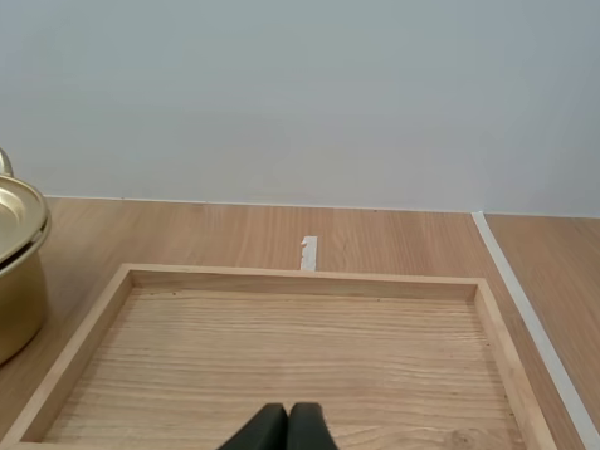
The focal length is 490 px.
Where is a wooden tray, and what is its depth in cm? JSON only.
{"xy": [180, 351], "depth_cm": 29.5}
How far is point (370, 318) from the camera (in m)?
0.331
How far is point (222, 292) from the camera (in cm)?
34.5
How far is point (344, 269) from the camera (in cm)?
39.3
